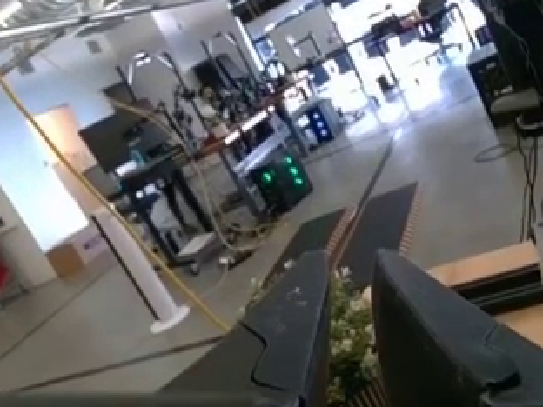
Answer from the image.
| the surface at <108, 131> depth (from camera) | 467 centimeters |
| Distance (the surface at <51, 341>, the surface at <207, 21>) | 330 centimeters |
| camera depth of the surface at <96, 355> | 400 centimeters |
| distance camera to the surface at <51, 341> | 483 centimeters |
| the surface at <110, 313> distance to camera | 473 centimeters |
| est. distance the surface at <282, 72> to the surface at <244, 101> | 49 centimeters |
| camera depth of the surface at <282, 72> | 558 centimeters |
